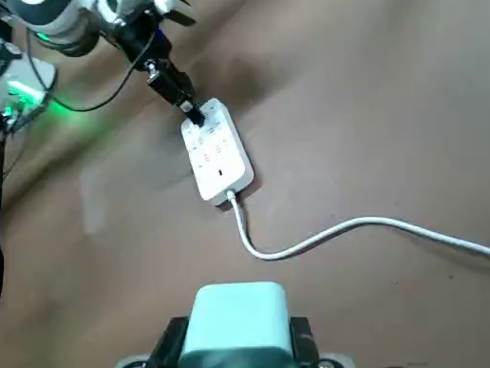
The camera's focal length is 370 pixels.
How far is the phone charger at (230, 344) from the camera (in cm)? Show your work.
Actual size ≈ 3.8 cm
Endpoints: (182, 347), (291, 342)
Size in pixels = √((291 − 182)² + (347 − 342)²) = 109 px
Depth = focal length × actual size / size in pixels = 370 × 3.8 / 109 = 12.9 cm
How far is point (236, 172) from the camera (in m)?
0.56
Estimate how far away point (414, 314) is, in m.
0.40
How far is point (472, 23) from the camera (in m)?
0.47
